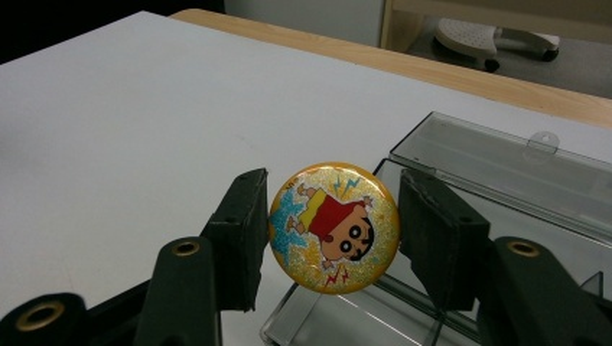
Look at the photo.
Would you mind estimating how wide the round cartoon badge seen at (334,219) is?
3.6 cm.
How far is the round cartoon badge seen at (334,219) from where the picture was taken?
8.6 cm.
